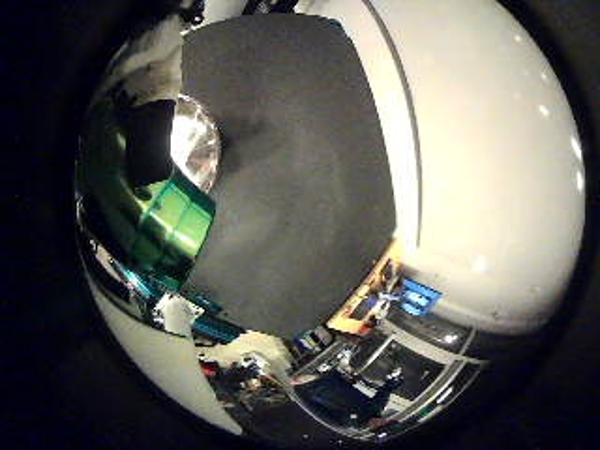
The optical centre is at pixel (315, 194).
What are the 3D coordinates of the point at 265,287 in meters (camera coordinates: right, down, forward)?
(-0.184, 0.267, 0.320)

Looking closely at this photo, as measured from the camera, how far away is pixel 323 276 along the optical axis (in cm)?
45.2

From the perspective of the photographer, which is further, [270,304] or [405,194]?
[405,194]

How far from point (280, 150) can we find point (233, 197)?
150 mm

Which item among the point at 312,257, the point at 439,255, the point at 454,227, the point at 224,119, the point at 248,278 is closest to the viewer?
the point at 224,119

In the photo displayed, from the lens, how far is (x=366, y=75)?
0.48 metres

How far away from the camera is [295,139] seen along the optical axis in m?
0.34

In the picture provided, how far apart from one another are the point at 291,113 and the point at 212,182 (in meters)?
0.25

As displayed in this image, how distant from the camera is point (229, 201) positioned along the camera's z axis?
0.850ft

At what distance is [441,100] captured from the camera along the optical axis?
0.36m

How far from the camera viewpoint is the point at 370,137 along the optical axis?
0.53 m

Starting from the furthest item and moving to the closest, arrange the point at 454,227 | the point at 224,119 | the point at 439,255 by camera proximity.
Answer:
the point at 439,255
the point at 454,227
the point at 224,119

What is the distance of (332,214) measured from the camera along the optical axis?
44.6 cm

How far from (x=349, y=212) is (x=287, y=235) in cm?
23.1

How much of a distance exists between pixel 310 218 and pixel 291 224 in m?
0.06

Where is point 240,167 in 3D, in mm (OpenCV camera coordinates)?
(-194, -49, 267)

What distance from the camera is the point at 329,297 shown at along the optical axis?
0.48 meters

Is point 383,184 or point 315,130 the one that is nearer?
point 315,130

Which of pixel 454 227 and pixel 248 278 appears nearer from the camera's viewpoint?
pixel 248 278

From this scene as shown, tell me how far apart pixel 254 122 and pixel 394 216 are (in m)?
0.76

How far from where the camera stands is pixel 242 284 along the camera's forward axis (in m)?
0.28

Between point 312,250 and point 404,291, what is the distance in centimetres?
135.8

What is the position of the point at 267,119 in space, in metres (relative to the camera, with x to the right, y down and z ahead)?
(-0.149, -0.165, 0.287)
